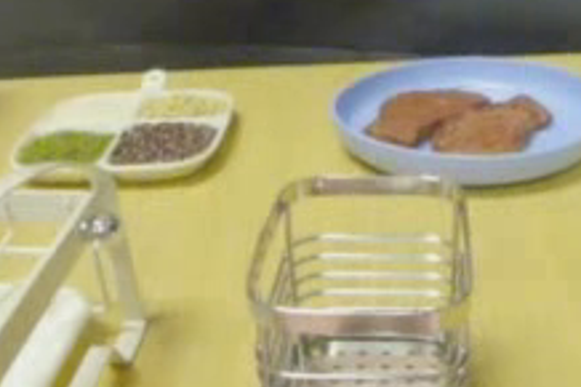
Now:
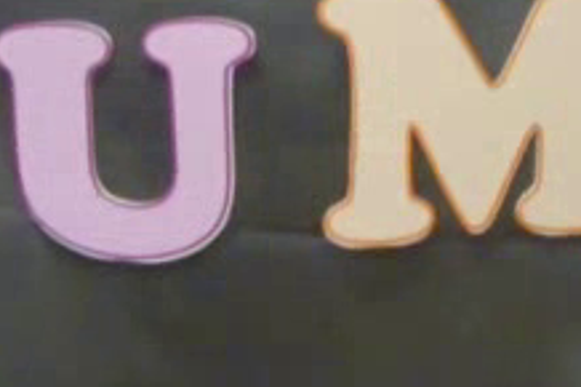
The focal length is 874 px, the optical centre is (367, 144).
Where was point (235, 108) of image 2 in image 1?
out of view
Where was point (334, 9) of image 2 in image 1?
out of view
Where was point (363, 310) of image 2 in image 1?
out of view
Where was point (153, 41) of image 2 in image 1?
out of view
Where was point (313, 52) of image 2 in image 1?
out of view
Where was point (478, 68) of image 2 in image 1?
out of view
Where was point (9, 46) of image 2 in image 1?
out of view
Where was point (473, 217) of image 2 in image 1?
out of view
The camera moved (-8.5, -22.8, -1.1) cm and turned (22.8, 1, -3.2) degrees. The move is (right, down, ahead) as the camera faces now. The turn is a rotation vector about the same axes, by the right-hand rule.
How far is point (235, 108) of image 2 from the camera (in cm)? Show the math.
In image 1: out of view, so can't triangulate
Estimated depth ≈ 94.3 cm
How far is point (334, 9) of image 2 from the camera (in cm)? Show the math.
In image 1: out of view, so can't triangulate
Estimated depth ≈ 94.1 cm
